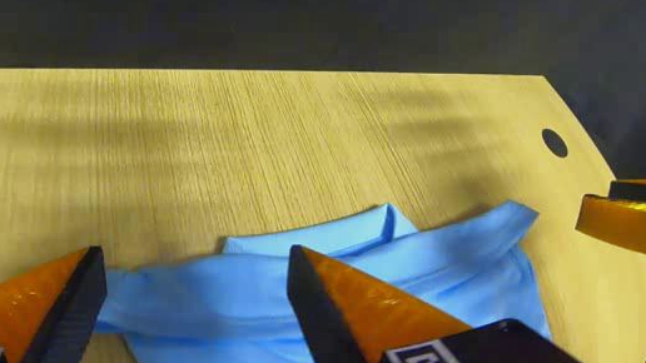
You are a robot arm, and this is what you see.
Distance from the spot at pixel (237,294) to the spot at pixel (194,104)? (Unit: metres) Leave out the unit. 0.195
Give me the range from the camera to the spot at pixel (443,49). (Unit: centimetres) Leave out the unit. 43.2
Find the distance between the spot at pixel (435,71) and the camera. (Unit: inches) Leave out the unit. 19.1
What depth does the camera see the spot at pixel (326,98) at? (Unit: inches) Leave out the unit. 15.9
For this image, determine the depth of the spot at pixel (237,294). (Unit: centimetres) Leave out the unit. 25.1
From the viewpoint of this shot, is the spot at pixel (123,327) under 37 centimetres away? Yes
